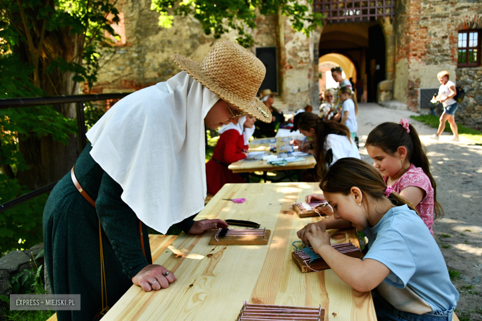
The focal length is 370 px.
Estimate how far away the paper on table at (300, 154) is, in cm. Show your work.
Edges: (291, 154), (308, 154)
Actual span ≈ 21.4 cm
Apparent span = 308 − 291 = 17 px
Depth = focal length × actual span / apparent span = 370 × 21.4 / 17 = 465.8 cm
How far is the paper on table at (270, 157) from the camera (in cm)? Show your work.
Edges: (262, 158), (277, 156)
Actual span ≈ 18.1 cm
Apparent span = √((277 − 262)² + (158 − 156)²) = 15 px
Depth = focal length × actual span / apparent span = 370 × 18.1 / 15 = 446.5 cm
